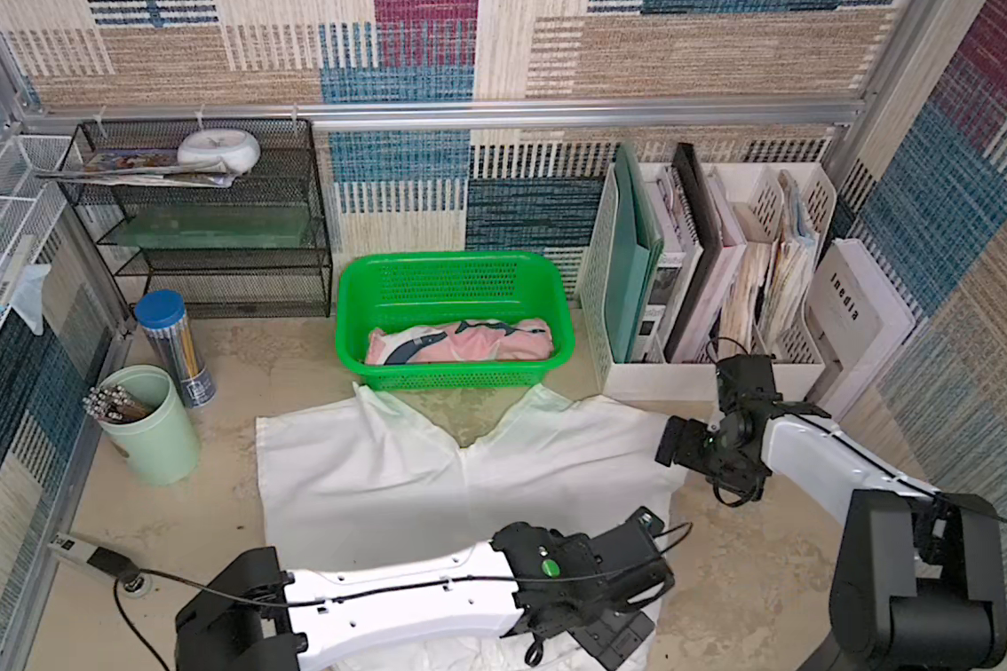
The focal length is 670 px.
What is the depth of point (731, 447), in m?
0.742
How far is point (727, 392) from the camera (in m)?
0.793
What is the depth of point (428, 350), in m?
1.068
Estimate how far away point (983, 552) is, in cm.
48.0
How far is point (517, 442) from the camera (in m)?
1.028
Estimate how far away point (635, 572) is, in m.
0.577
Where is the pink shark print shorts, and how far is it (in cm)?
(474, 339), 106.8 cm
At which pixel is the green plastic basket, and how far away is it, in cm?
(469, 319), 110.3 cm
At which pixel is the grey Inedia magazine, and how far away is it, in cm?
(857, 319), 95.8 cm
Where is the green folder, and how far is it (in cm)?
(633, 262), 88.4 cm
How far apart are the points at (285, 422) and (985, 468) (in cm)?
92.1
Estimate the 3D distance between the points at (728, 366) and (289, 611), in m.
0.597
